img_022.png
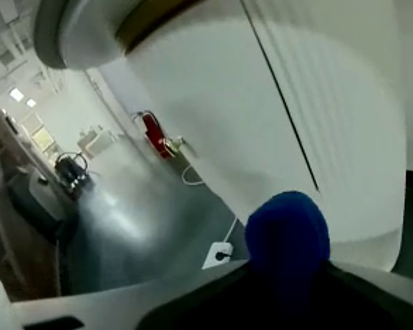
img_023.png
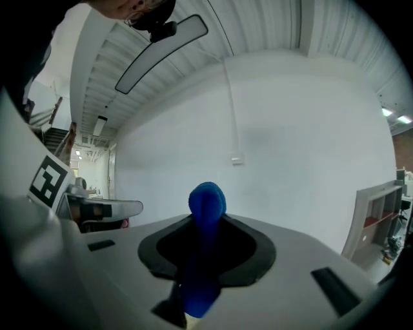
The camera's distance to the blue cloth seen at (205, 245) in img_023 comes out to 89 millimeters.
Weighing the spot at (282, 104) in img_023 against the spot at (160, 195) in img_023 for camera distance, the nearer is the spot at (282, 104) in img_023.
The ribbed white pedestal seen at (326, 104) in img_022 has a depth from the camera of 162 millimeters.
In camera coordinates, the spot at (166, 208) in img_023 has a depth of 994 millimeters.
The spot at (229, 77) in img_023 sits 769 millimeters from the camera.
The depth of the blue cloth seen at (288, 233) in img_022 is 91 millimeters.
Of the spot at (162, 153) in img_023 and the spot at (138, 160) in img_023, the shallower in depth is the spot at (162, 153) in img_023.
